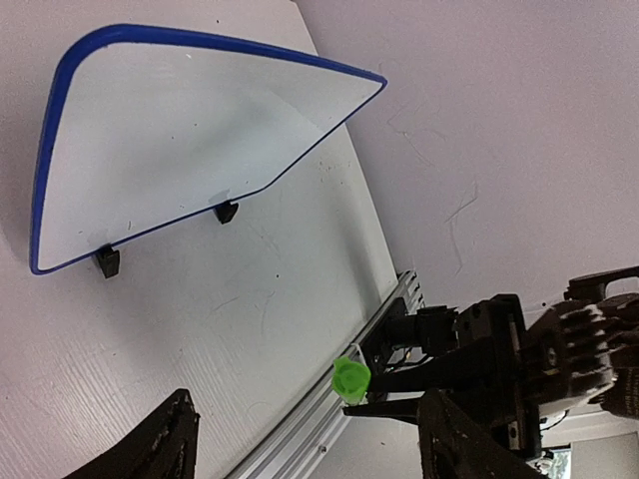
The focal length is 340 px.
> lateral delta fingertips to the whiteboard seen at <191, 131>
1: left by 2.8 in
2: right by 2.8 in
1
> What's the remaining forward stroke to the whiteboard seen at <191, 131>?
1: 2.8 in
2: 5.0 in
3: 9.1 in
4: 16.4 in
2
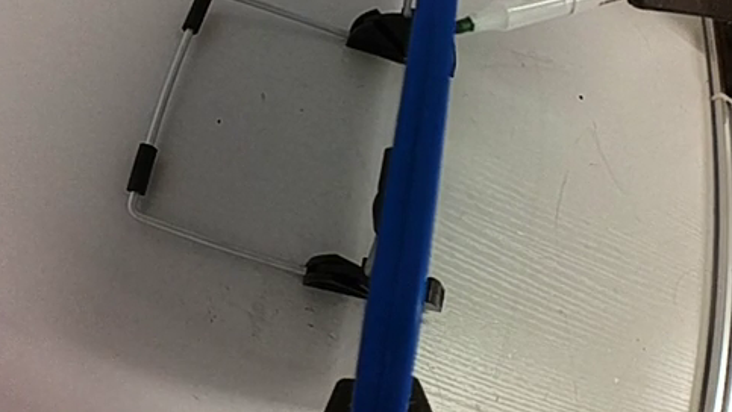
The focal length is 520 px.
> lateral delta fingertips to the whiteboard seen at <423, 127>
Right by 0.2 in
